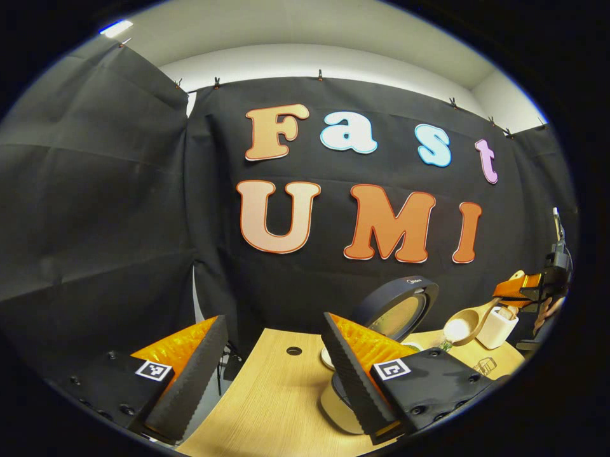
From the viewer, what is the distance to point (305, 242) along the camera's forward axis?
762 millimetres

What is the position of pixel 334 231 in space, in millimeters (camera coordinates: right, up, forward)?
(109, -12, 743)

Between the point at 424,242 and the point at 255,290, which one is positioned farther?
the point at 255,290

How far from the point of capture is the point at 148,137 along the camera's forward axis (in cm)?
51.2

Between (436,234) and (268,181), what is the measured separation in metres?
0.728

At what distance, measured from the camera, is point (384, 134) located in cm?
72.0

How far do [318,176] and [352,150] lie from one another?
0.624ft

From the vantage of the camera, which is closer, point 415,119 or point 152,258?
point 152,258

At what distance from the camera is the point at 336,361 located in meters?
0.103

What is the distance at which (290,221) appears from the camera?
758 mm

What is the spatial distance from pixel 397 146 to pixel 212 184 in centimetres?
82.1

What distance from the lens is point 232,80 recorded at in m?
0.744

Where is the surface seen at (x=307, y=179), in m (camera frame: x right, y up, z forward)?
(0.014, 0.205, 0.739)

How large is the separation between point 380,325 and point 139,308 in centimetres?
71.4

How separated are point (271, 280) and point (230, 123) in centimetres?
80.5

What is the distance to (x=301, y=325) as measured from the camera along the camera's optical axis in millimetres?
823

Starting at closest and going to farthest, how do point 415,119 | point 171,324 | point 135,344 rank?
1. point 135,344
2. point 171,324
3. point 415,119

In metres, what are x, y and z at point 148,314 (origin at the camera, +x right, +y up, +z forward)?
(-0.543, -0.356, 0.502)

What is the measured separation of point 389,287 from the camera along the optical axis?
0.304 meters

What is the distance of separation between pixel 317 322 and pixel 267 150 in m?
0.848

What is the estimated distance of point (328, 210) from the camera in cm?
73.8

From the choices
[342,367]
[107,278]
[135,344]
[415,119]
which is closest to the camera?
[342,367]
